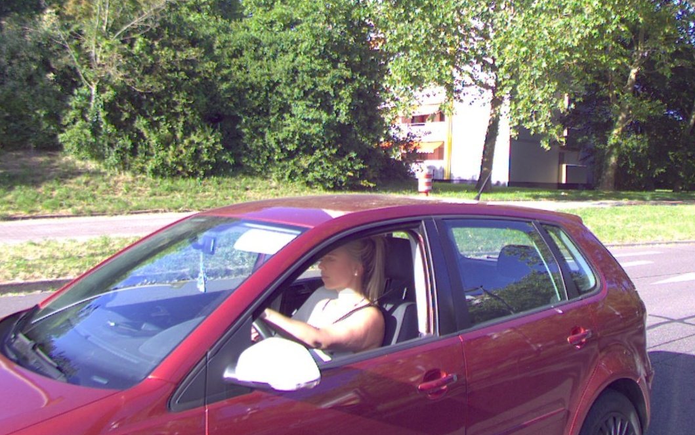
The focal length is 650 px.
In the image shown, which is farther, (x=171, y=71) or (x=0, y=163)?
(x=171, y=71)

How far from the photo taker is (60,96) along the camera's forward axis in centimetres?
2013

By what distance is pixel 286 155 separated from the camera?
22.2 metres

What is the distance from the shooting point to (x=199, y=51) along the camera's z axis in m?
20.2

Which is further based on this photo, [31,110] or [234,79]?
[234,79]

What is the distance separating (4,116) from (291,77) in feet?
29.0

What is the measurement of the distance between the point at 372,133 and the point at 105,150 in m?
9.17

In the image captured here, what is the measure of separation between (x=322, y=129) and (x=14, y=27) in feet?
33.7

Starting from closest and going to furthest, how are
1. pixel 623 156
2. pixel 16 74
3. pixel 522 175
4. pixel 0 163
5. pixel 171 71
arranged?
1. pixel 0 163
2. pixel 16 74
3. pixel 171 71
4. pixel 623 156
5. pixel 522 175

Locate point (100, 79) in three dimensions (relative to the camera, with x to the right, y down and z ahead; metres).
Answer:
(-7.34, -3.98, 19.48)

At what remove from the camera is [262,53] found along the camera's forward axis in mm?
23003

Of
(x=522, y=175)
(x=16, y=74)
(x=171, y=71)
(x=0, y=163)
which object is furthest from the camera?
(x=522, y=175)

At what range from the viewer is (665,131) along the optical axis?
39.2 metres

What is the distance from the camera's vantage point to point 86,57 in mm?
19361

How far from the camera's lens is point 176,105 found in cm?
2056

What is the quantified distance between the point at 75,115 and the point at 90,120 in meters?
1.06

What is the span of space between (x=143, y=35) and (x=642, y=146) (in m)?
29.9

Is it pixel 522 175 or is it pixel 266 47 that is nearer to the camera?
pixel 266 47

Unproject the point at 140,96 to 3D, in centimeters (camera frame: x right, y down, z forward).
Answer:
(-655, -367, 2068)

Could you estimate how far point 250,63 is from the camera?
73.5 ft

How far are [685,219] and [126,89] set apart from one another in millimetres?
17874

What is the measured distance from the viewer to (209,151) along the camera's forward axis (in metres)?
20.8

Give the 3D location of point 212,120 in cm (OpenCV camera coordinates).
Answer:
(-472, -327, 2277)
